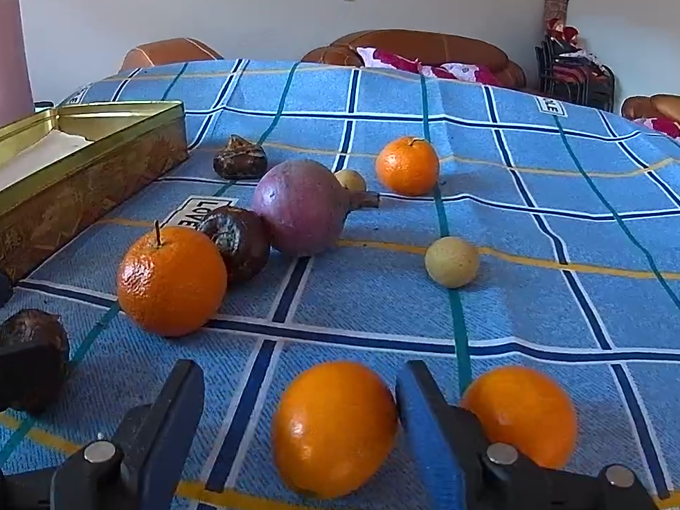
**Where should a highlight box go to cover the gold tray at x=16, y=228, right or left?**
left

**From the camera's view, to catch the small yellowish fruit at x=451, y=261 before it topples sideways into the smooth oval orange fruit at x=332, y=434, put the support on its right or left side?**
left

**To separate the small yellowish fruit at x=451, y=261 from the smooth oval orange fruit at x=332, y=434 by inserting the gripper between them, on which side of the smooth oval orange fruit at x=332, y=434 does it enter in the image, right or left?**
right

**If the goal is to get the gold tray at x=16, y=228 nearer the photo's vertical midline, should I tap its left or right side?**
left

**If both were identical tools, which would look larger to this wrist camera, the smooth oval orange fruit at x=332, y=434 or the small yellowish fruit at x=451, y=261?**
the smooth oval orange fruit

